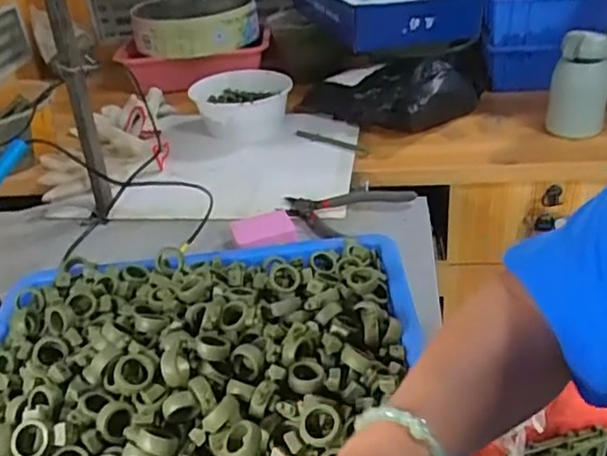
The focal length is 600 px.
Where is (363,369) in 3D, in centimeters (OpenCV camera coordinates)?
(4.3, 10.3, 43.7)

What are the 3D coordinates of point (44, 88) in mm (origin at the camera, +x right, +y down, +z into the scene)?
(-457, -245, 1076)

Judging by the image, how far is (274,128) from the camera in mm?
1023

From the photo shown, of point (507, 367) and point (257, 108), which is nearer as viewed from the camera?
point (507, 367)

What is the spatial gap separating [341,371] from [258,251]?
0.20 m

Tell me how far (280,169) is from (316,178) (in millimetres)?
55

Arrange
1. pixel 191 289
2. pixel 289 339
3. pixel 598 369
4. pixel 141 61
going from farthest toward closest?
pixel 141 61 → pixel 191 289 → pixel 289 339 → pixel 598 369

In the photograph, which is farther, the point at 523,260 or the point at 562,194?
the point at 562,194

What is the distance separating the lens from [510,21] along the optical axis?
1.02m

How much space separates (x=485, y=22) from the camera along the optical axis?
41.66 inches

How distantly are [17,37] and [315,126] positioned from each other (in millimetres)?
853

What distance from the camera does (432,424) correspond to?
316mm

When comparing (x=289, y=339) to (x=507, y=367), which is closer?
(x=507, y=367)

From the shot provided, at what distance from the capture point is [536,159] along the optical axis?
2.849ft

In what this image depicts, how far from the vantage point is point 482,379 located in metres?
0.34

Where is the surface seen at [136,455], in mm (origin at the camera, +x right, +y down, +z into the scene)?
(-107, 145, 388)

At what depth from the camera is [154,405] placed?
1.373 ft

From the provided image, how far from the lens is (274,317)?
489 millimetres

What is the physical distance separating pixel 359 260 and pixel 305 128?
535mm

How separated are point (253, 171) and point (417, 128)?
0.978ft

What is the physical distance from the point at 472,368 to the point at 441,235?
601mm

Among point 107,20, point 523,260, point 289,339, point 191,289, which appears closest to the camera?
point 523,260

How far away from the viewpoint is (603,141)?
0.89m
